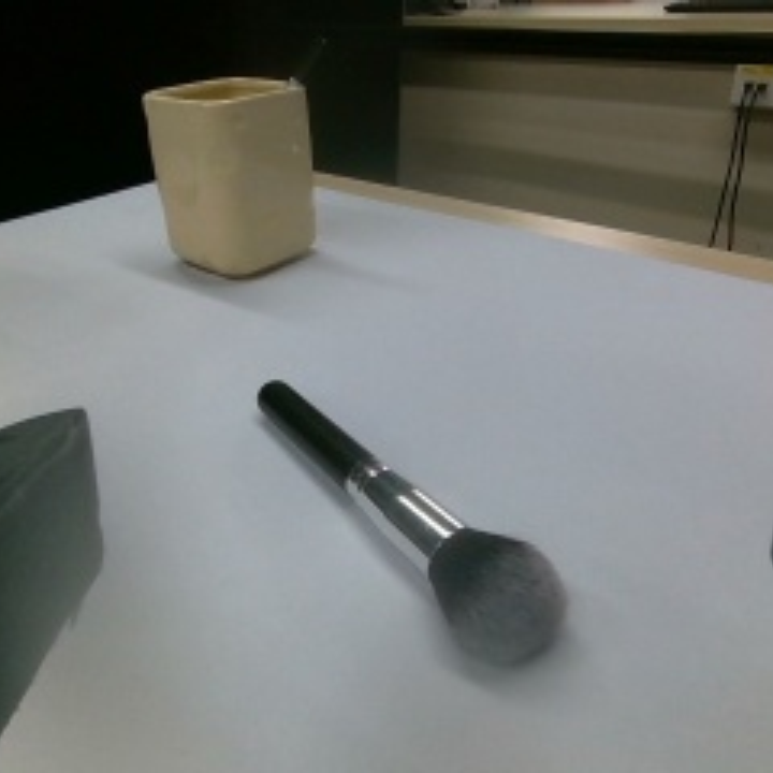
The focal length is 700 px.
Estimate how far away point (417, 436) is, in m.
0.29
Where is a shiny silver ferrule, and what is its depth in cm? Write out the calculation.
Location: (413, 523)
Edge pixels: (380, 530), (413, 491)
Size in pixels = sqrt((413 - 380)^2 + (530 - 491)^2) = 51 px
Physical size ≈ 1.7 cm
Depth = focal length * physical size / size in pixels = 700 * 1.7 / 51 = 23.3 cm
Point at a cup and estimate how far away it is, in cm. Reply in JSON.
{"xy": [230, 120], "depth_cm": 39.6}
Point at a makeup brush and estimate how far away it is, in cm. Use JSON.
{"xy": [494, 578], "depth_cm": 18.8}
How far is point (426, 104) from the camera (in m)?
1.69
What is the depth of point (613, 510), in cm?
24.6
